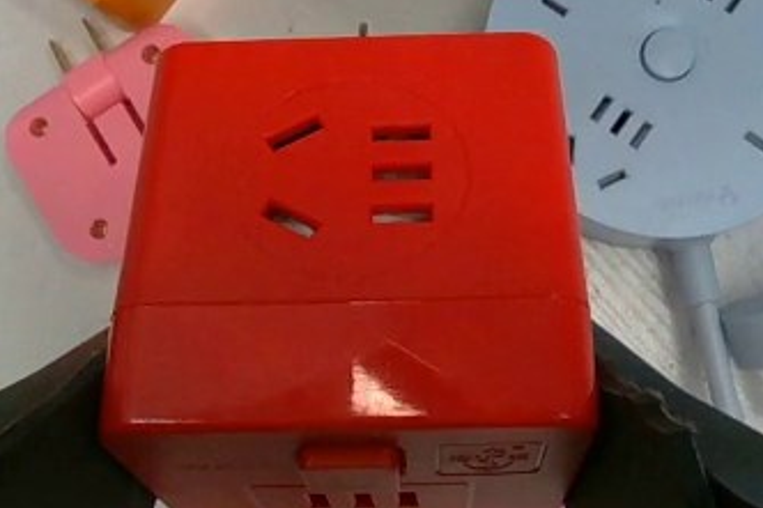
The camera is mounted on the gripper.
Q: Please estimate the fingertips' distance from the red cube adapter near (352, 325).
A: roughly 43 millimeters
